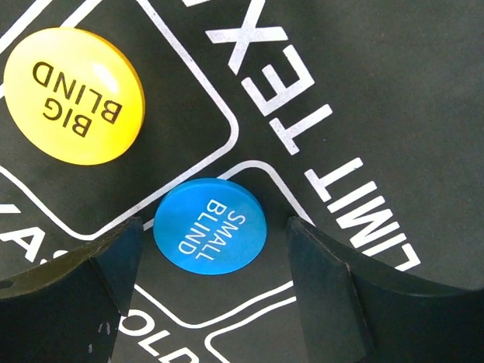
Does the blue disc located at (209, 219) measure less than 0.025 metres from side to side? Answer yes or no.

no

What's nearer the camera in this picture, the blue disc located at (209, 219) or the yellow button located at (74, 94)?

yellow button

